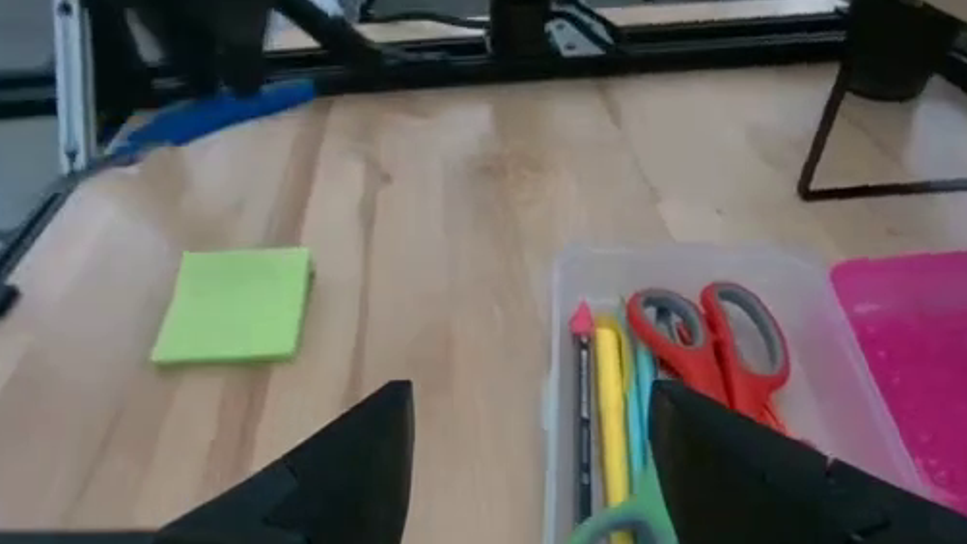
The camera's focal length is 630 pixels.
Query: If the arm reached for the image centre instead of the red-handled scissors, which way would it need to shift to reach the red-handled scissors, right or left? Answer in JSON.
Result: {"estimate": "right"}
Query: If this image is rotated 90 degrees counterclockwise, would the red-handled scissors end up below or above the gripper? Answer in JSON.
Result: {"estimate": "above"}
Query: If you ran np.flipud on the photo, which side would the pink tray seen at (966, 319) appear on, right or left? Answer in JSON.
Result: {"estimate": "right"}
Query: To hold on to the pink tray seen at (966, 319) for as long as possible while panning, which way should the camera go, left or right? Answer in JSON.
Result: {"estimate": "right"}
